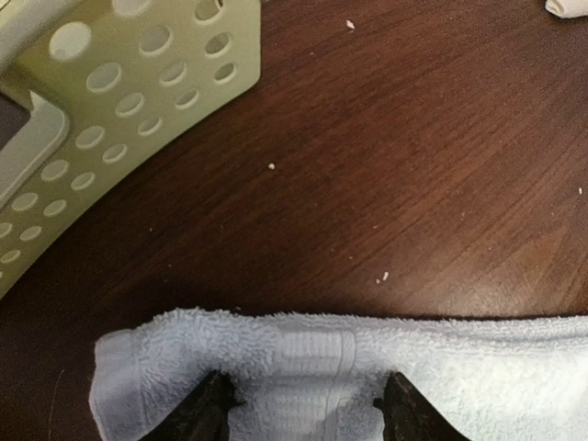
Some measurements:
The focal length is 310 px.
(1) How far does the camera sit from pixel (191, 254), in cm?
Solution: roughly 10.7 cm
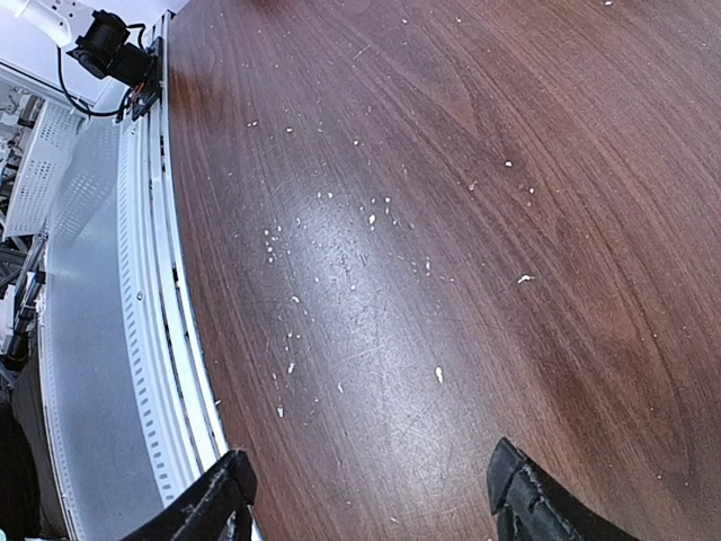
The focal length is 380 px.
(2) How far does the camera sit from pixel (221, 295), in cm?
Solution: roughly 29.9 cm
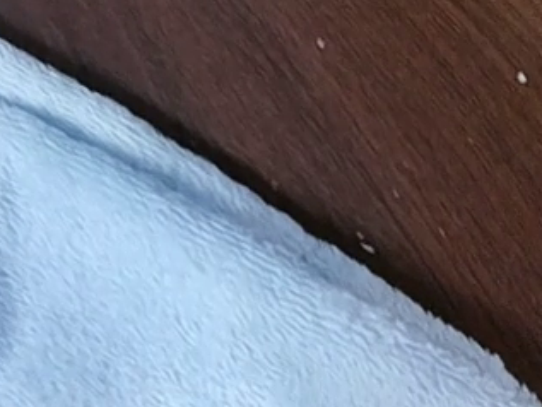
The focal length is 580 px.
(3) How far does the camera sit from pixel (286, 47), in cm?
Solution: roughly 15.3 cm
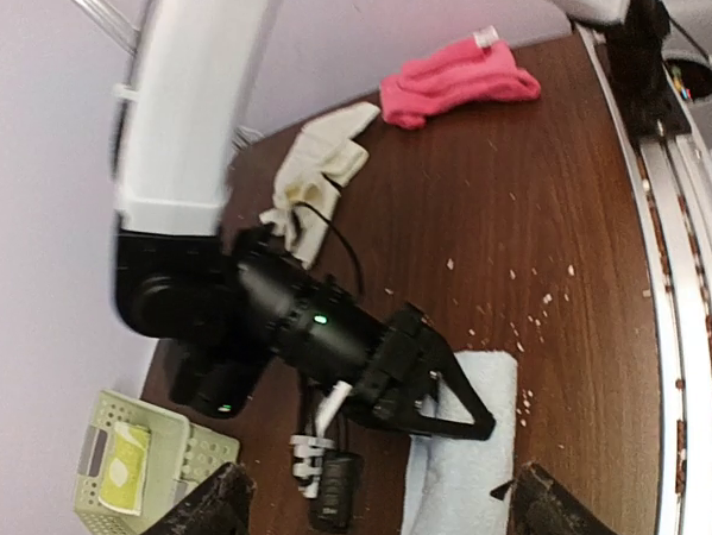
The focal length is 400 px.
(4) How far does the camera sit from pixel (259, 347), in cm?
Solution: roughly 25.6 cm
